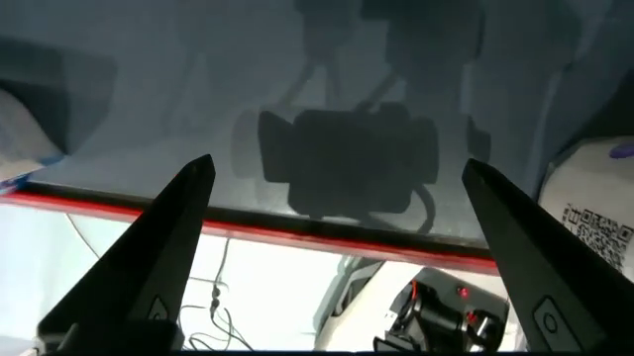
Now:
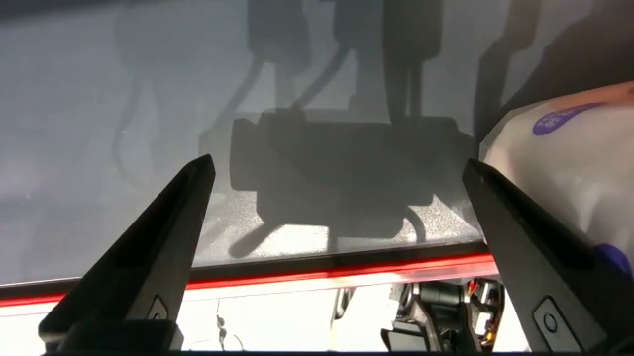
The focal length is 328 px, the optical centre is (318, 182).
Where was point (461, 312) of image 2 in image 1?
[456, 339]
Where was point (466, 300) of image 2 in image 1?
[463, 328]
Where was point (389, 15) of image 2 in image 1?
[572, 40]
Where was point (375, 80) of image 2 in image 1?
[539, 95]
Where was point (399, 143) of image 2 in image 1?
[542, 157]
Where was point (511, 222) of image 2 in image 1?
on the gripper
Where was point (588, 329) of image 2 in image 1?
on the gripper
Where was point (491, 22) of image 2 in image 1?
out of view
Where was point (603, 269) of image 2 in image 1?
on the gripper
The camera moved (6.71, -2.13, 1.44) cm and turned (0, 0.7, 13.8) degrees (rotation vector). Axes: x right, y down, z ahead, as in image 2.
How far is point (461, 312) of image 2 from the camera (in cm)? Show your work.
Match in image 1: (456, 339)
Lens distortion: small
Corrected for the turn = (456, 339) rotated by (0, -0.7, -13.8) degrees = (485, 301)
Parallax in x = 485 - 461 = 24 px
Pixels from centre = 485 - 318 = 167 px
Depth = (focal length * move right - pixels from centre * move ahead) / parallax = (328 * 6.71 - 167 * 1.44) / 24 = (2200.88 - 240.48) / 24 = 1960.4 / 24 = 81.7 cm
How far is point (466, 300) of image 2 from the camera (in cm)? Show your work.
Match in image 1: (463, 328)
Lens distortion: small
Corrected for the turn = (463, 328) rotated by (0, -0.7, -13.8) degrees = (489, 289)
Parallax in x = 489 - 466 = 23 px
Pixels from centre = 489 - 318 = 171 px
Depth = (focal length * move right - pixels from centre * move ahead) / parallax = (328 * 6.71 - 171 * 1.44) / 23 = (2200.88 - 246.24) / 23 = 1954.64 / 23 = 85.0 cm
